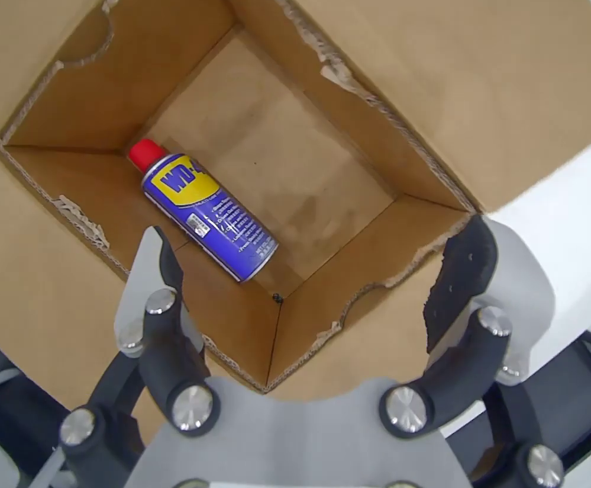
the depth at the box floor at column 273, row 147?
Approx. 0.344 m
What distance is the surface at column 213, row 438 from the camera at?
Approx. 0.059 m
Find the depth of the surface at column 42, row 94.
Approx. 0.204 m
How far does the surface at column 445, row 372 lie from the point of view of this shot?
Approx. 0.067 m
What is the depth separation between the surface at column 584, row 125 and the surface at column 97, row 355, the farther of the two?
Approx. 0.089 m
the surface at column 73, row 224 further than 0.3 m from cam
No
